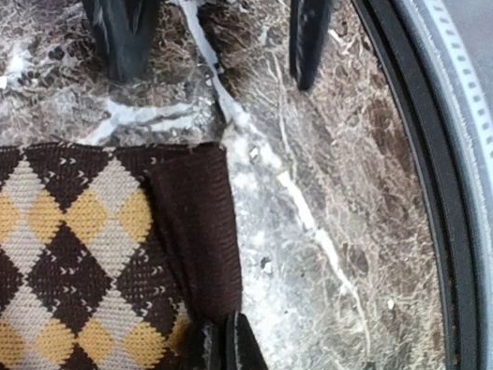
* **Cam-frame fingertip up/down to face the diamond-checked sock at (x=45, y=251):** Up.
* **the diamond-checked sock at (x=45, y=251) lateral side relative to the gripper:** Left.
